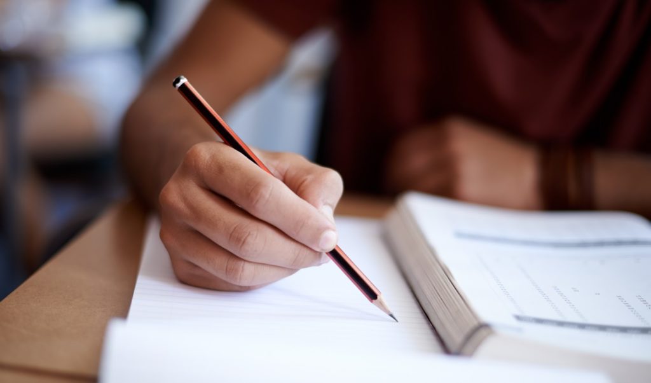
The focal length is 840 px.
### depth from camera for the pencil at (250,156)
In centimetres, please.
about 44 cm

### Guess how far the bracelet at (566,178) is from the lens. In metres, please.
about 0.64 m

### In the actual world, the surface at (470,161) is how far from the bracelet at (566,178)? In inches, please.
about 3 in

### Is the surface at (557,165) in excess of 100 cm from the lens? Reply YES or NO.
NO

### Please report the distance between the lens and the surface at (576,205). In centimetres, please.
about 63 cm

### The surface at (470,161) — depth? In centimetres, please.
about 65 cm

